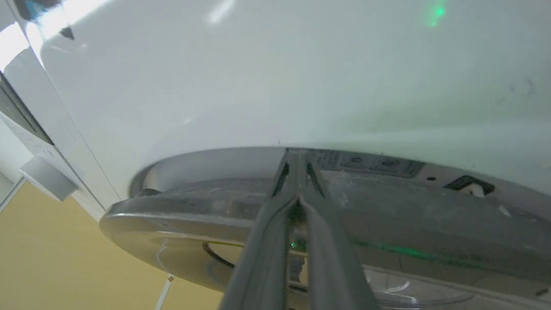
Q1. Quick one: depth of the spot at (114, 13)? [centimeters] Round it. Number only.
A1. 9

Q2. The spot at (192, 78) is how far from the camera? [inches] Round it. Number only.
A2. 4

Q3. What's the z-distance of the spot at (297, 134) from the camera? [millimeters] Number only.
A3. 119

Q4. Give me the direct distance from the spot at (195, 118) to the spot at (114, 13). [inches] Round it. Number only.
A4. 2

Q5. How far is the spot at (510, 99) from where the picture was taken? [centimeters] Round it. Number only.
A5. 8

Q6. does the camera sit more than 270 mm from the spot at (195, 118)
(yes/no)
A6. no

